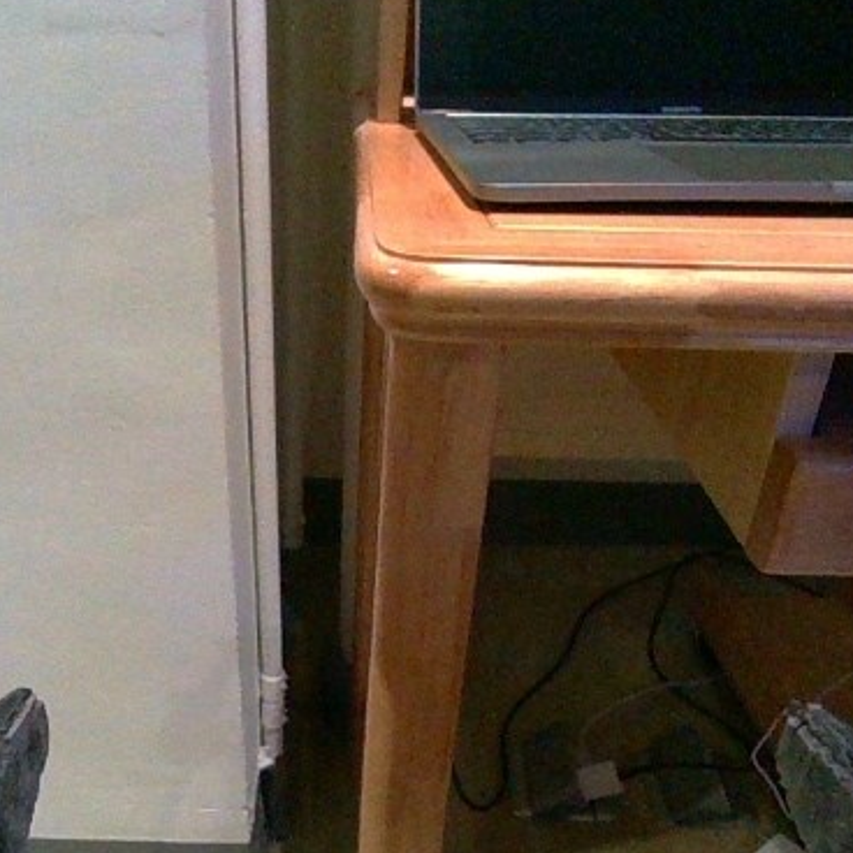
Give the straight-line distance between the wooden desk leg @ (436, 385) and the tool tip. [centimeters] Answer in JSON. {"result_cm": 22.9}
